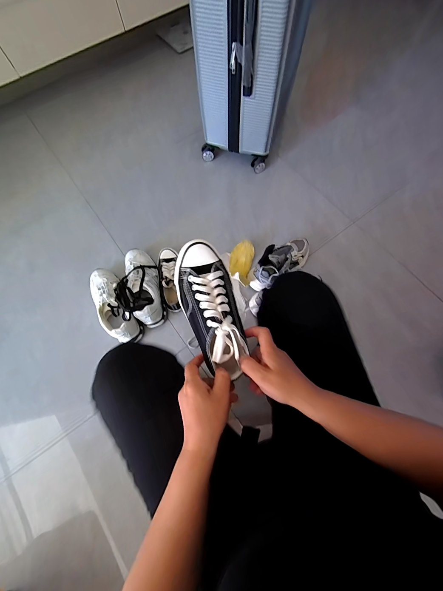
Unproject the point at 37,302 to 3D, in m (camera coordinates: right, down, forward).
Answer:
(-0.657, 0.024, 0.866)

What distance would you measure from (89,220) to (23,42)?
75.6 cm

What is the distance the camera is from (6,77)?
1.03 m

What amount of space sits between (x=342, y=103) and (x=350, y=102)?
0.136 feet

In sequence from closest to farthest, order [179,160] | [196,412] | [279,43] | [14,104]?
[196,412], [279,43], [179,160], [14,104]

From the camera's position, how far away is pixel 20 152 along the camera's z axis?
1.21 metres

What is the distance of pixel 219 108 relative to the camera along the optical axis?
887mm

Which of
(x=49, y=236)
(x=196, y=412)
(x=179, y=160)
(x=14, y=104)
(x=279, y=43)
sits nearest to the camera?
(x=196, y=412)

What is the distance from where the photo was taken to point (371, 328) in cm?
87.0

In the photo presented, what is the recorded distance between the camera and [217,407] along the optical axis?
315mm

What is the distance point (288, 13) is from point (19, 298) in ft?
3.90

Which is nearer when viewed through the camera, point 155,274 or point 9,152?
point 155,274

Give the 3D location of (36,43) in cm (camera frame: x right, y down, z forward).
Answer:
(-76.5, -104.6, 100.5)

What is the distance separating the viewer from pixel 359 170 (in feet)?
3.60

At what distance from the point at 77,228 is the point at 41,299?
313 millimetres

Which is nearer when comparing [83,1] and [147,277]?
[147,277]

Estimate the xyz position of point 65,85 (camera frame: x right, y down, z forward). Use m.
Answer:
(-0.799, -1.078, 1.243)

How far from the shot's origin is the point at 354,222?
1.01 metres

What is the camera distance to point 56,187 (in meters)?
1.07

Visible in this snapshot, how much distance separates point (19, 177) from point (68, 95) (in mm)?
527

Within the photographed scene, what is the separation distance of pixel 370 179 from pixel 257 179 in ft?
1.73

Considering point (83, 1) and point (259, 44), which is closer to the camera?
point (259, 44)

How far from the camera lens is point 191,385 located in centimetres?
33.0
